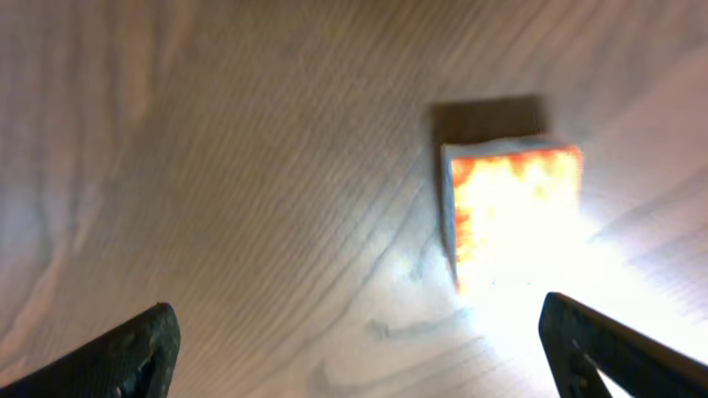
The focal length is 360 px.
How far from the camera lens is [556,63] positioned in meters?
0.151

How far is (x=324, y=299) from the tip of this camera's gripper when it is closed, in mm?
135

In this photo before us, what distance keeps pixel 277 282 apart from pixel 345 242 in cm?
5.5

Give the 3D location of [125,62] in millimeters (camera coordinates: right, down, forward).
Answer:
(-114, -69, 181)

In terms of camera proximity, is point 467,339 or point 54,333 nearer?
point 467,339

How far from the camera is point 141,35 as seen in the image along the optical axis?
0.569 ft

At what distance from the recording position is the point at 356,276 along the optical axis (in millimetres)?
214

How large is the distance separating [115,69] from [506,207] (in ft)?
0.664

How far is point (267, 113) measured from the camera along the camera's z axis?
180 mm

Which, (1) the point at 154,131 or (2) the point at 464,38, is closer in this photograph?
(2) the point at 464,38

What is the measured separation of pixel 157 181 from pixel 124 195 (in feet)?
0.089

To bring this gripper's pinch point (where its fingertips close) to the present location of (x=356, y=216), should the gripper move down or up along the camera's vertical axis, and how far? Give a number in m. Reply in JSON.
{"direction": "up", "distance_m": 0.025}

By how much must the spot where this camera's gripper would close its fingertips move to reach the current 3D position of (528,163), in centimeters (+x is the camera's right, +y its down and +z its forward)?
(7.3, -4.9, 5.2)

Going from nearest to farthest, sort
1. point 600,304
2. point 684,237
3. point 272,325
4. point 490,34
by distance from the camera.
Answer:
point 490,34 < point 684,237 < point 600,304 < point 272,325

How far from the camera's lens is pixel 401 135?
17.4cm

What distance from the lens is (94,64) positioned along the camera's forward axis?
184mm

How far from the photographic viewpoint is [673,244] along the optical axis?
0.176 metres

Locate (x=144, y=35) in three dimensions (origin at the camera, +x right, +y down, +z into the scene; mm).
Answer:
(-101, -79, 173)

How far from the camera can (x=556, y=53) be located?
14.9 cm

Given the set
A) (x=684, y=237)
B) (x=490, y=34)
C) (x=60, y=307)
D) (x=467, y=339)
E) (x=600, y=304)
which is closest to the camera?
(x=490, y=34)

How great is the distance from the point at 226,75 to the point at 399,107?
86 mm

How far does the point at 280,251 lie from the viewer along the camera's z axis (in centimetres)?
21.5

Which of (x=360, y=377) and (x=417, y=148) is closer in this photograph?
(x=417, y=148)

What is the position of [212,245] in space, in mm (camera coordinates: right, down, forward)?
(-85, 30, 221)

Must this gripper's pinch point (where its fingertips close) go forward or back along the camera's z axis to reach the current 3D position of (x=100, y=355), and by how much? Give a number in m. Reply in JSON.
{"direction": "back", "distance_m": 0.027}

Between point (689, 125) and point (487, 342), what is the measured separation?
0.150m

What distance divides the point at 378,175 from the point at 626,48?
0.117 meters
